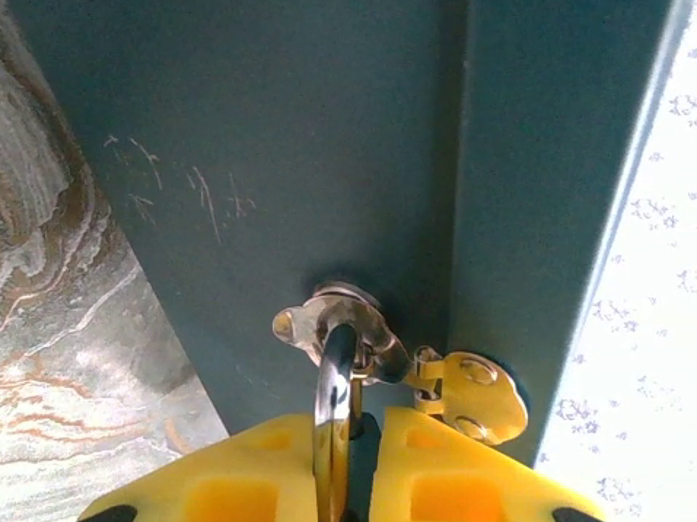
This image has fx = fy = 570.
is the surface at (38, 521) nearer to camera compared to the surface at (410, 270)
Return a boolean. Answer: false
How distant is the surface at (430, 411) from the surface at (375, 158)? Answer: roughly 49 mm
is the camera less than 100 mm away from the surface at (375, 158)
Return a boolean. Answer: true
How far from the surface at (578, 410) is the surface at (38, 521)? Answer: The distance is about 604 mm.
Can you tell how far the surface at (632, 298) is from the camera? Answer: Roughly 617 mm from the viewpoint.
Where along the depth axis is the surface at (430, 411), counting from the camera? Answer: Its depth is about 99 mm.
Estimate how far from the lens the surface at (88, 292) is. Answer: I'd say 118 mm.
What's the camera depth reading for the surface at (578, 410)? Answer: Approximately 632 mm.
